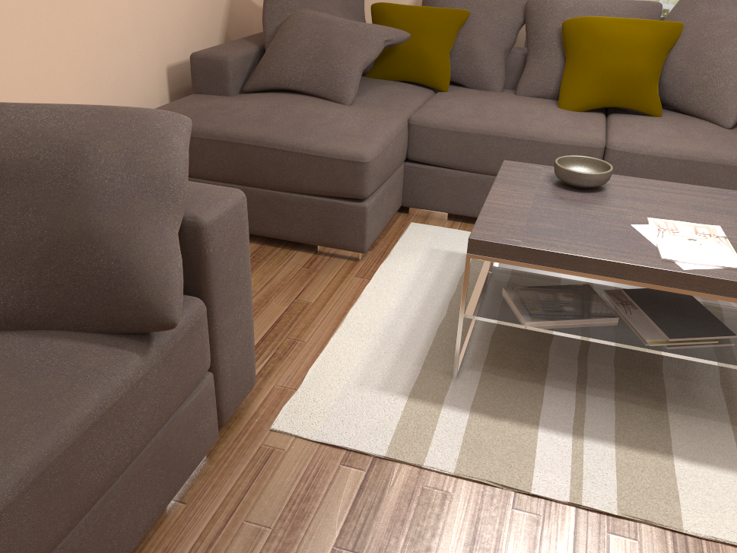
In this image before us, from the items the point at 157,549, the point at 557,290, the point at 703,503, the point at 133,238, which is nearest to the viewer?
the point at 133,238

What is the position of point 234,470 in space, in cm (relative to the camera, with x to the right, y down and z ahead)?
(-39, 57, 199)

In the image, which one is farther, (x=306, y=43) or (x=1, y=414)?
(x=306, y=43)

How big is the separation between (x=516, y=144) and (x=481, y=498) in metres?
1.98

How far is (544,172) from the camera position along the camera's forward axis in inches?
108

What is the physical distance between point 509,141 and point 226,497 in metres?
2.25

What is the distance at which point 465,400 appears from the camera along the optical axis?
2301 millimetres

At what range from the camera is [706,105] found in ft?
11.4

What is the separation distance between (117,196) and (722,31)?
3227mm

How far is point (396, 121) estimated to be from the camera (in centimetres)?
339

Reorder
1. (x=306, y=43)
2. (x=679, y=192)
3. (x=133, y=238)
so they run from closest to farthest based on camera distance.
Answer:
1. (x=133, y=238)
2. (x=679, y=192)
3. (x=306, y=43)

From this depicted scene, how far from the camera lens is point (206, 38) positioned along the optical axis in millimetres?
4251

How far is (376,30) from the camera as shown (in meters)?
3.69

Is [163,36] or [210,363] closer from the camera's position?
[210,363]

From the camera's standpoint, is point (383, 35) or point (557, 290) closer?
point (557, 290)

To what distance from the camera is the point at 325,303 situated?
9.40 ft

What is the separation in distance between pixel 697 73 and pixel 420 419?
2.54 m

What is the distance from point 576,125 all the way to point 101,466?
2799 mm

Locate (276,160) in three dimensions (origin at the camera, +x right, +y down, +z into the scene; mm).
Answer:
(-421, -533, 3090)

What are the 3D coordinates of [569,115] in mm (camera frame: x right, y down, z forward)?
(1065, -855, 3561)

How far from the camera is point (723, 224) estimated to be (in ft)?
7.66

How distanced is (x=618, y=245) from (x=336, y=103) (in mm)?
1857

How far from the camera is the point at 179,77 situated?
4039 millimetres
